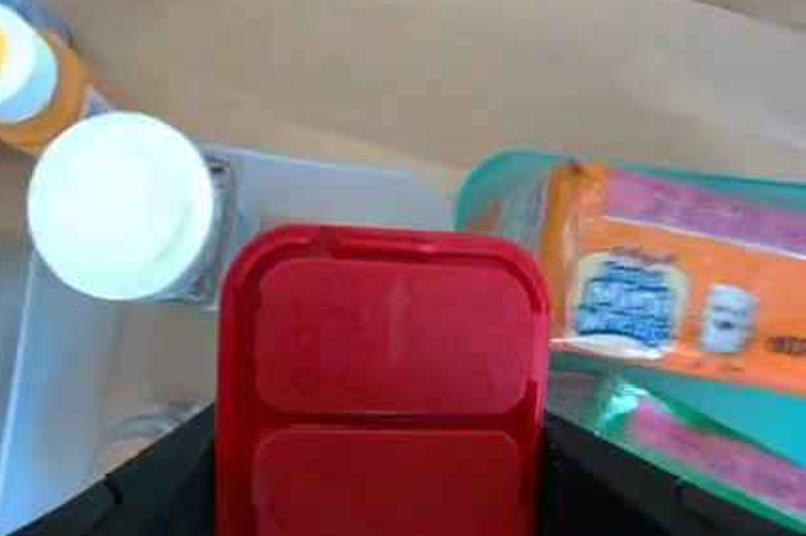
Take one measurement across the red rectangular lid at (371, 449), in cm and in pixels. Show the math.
Real span ~ 4.6 cm
Opposite edges: (217, 445), (537, 454)
Span in pixels = sqrt((537 - 217)**2 + (454 - 445)**2) = 320 px
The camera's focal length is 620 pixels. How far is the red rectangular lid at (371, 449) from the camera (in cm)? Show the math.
Depth = focal length * real span / span in pixels = 620 * 4.6 / 320 = 8.9 cm
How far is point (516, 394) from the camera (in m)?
0.086
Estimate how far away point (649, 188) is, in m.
0.126
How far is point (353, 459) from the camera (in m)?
0.084
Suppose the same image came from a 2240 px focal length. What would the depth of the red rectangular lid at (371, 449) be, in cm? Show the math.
Depth = focal length * real span / span in pixels = 2240 * 4.6 / 320 = 32.2 cm
